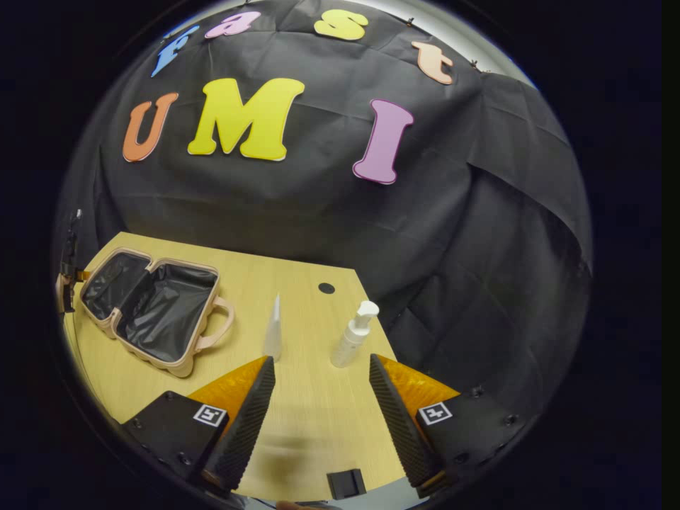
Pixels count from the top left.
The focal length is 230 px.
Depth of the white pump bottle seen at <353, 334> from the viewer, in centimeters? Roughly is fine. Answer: 40
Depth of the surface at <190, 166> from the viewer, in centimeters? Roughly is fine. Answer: 59
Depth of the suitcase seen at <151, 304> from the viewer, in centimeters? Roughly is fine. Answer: 39
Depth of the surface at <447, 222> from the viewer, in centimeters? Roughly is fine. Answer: 92
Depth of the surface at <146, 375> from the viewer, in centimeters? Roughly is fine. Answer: 27
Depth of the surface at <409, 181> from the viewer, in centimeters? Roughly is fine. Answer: 79
